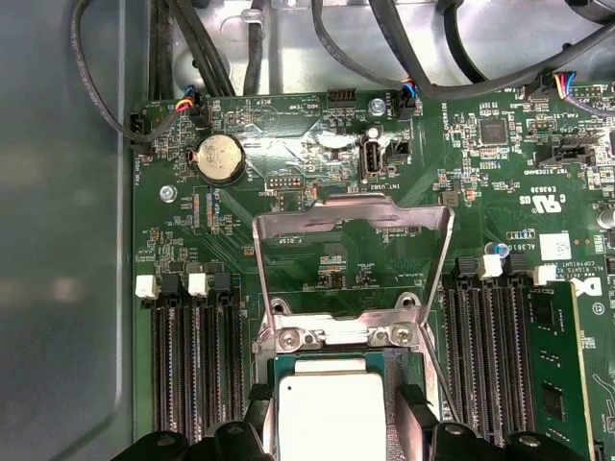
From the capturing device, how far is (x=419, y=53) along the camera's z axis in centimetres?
18.8

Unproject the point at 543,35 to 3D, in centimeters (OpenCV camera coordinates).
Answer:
(12.0, -10.2, 19.0)

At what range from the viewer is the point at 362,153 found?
16.1cm

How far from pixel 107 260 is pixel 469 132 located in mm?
164

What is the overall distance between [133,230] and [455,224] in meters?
0.141

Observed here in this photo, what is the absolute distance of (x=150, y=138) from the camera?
156mm

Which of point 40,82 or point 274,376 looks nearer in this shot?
point 40,82

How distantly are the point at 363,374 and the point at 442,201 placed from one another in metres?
0.081

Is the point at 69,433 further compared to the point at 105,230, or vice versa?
the point at 105,230

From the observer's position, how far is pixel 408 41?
0.428 feet

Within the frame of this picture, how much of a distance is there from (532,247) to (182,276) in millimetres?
153

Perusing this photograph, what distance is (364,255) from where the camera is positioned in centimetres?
16.5

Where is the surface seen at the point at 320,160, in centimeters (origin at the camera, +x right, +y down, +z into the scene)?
(0.6, -3.3, 16.9)

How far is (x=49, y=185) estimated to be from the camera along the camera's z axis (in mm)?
118

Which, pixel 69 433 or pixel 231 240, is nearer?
pixel 69 433

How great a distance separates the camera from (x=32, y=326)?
4.25 inches

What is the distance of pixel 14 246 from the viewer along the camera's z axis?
103 millimetres
